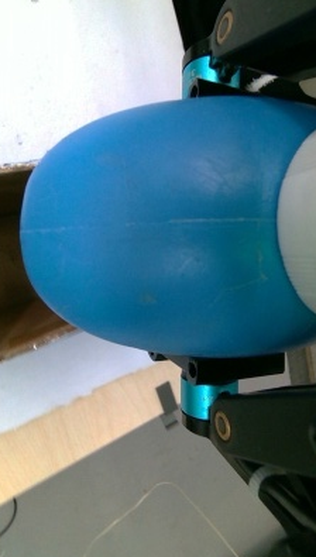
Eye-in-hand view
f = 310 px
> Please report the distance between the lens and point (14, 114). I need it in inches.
Point (14, 114) is at a depth of 12 in.
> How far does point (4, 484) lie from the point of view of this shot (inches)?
The depth at point (4, 484) is 13 in.
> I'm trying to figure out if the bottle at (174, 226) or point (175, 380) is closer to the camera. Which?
Of the bottle at (174, 226) and point (175, 380), the camera is closer to the bottle at (174, 226).
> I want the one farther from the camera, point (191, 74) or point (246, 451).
Between point (246, 451) and point (191, 74), the one that lies farther from the camera is point (191, 74).
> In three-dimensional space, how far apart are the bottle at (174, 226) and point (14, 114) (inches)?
The Euclidean distance from the bottle at (174, 226) to point (14, 114) measures 13 in.
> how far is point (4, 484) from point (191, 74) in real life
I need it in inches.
Going straight from point (191, 74) to point (4, 484) covers 16 in.
